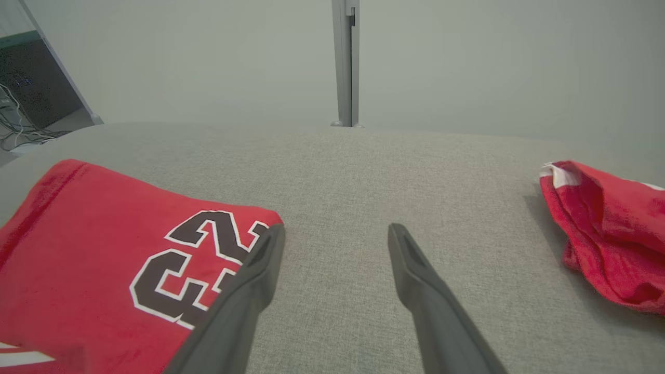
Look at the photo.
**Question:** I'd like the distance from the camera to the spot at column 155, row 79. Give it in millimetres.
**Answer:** Around 806 mm.

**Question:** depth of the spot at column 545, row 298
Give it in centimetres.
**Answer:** About 17.9 cm.

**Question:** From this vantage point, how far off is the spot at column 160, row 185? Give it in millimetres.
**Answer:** Roughly 308 mm.

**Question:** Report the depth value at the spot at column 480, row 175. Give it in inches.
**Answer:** The depth is 11.5 in.

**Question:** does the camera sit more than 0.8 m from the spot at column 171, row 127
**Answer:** no

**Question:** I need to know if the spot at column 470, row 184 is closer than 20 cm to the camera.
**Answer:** no

